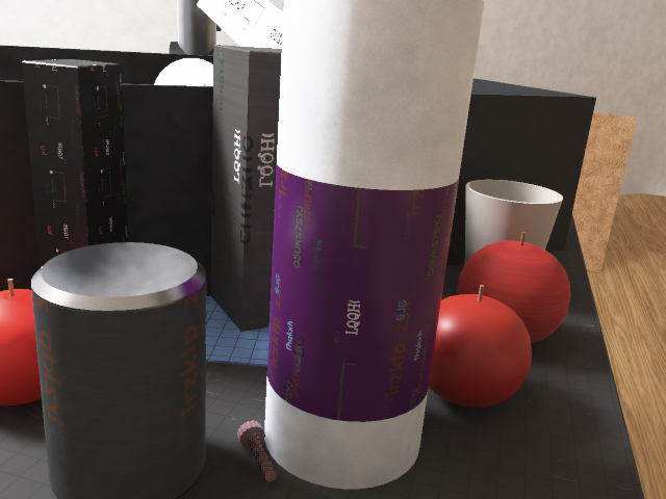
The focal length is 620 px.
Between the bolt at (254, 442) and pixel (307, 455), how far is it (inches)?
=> 1.3 inches.
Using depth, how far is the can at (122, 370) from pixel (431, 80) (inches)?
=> 6.8 inches.
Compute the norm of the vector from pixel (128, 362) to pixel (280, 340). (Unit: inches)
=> 3.1 inches.
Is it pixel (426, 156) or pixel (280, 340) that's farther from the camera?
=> Pixel (280, 340).
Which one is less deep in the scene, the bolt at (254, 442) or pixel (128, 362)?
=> Pixel (128, 362).
